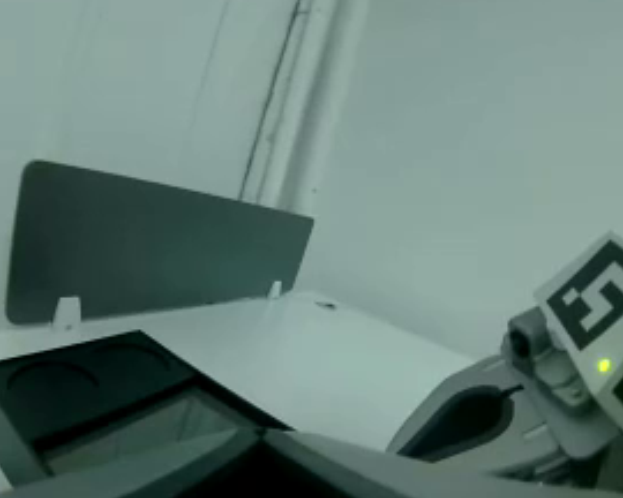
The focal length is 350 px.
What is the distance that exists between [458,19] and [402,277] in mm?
866

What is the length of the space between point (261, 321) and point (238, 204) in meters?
0.270

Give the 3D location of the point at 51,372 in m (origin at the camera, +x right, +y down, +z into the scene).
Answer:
(-0.236, 0.115, 0.256)

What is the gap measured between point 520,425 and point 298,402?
37.7 cm

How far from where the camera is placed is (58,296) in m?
0.424

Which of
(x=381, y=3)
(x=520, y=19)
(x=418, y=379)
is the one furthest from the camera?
(x=381, y=3)

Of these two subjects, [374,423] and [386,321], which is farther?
[386,321]

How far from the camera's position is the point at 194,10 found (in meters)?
0.598

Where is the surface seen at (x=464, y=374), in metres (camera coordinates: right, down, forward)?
(0.107, 0.085, 0.227)

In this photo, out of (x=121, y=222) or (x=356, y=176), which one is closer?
(x=121, y=222)

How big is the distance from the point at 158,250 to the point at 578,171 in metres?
1.118

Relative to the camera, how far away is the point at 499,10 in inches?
37.78

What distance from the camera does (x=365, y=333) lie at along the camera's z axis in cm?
92.8

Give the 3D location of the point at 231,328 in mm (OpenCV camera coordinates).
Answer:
(-158, 162, 677)

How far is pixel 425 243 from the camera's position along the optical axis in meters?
1.071

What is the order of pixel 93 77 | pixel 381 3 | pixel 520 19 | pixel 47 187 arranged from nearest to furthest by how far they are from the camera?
pixel 47 187, pixel 93 77, pixel 520 19, pixel 381 3

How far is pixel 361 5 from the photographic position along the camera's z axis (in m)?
1.022

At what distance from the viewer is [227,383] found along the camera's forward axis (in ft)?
1.561

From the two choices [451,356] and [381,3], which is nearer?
[451,356]

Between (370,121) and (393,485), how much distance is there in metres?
1.174

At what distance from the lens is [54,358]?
0.883 ft

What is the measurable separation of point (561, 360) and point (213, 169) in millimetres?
761

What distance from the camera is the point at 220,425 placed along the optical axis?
0.301 m
